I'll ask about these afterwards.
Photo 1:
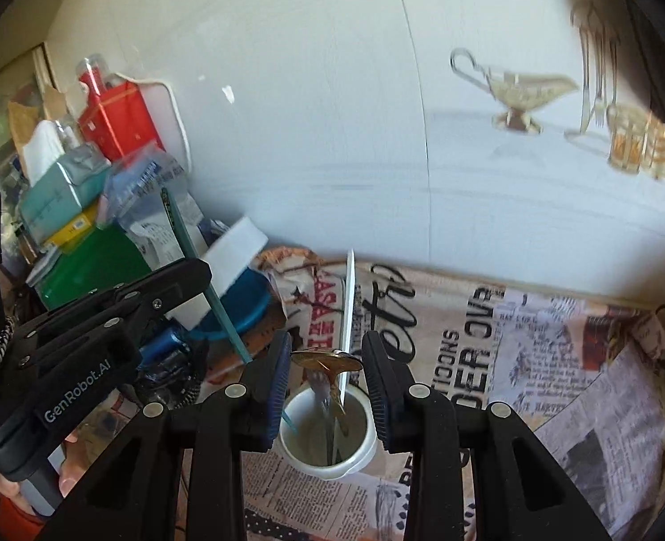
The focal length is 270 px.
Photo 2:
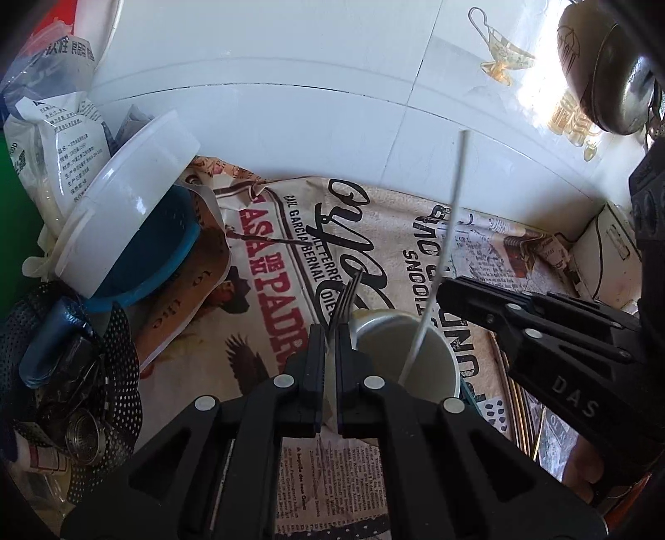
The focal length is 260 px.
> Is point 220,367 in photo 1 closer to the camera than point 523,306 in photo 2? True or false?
false
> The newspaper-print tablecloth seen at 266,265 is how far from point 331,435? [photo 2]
18.6cm
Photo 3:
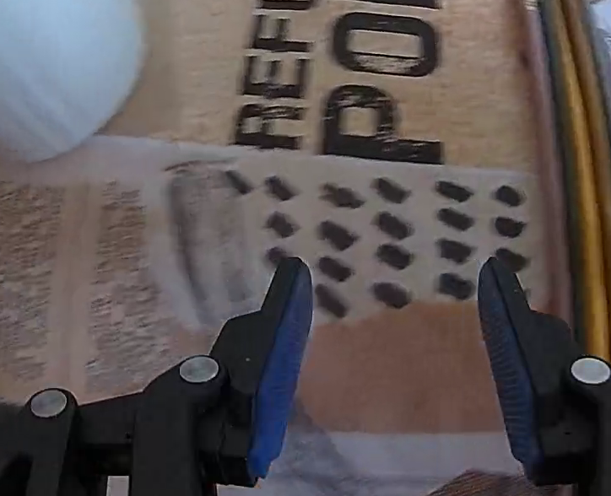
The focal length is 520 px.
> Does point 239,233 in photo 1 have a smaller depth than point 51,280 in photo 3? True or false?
false
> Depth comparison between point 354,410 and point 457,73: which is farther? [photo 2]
point 457,73
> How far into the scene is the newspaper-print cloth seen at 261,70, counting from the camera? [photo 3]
17.0cm
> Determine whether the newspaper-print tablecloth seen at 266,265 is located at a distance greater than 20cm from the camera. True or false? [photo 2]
true
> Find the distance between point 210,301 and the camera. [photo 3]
15.4cm
